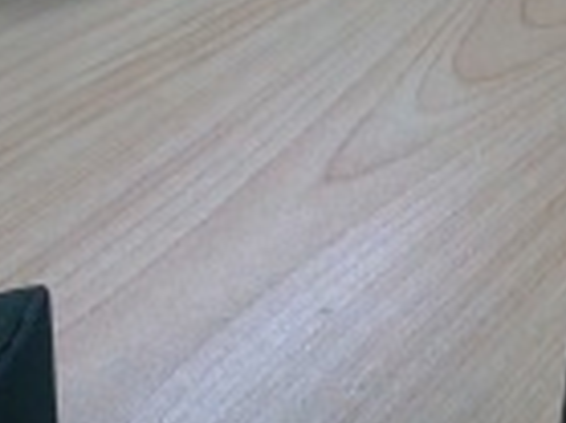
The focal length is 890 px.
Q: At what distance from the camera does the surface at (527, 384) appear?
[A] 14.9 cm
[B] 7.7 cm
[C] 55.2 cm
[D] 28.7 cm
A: A
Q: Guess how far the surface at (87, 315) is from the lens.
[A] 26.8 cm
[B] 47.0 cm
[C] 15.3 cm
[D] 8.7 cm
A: C
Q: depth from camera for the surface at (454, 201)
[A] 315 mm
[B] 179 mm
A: B
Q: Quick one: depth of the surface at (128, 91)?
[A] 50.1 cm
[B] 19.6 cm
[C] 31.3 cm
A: B
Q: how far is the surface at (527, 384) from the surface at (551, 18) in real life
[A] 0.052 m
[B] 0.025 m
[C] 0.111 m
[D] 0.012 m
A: C
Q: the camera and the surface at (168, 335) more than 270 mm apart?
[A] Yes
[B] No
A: B
